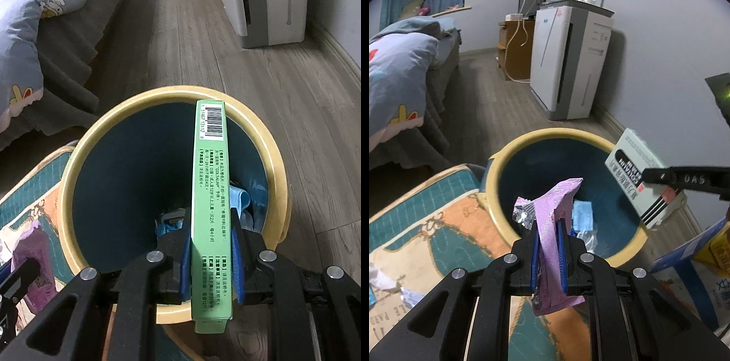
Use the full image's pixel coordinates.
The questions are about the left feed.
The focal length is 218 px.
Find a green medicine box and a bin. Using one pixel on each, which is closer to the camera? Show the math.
Green medicine box: pixel (211, 180), depth ≈ 10.9 cm
Bin: pixel (101, 123), depth ≈ 25.4 cm
Compare the depths: 10.9 < 25.4
Closer: green medicine box
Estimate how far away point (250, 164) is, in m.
0.258
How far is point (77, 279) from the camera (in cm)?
5.9
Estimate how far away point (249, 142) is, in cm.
22.7
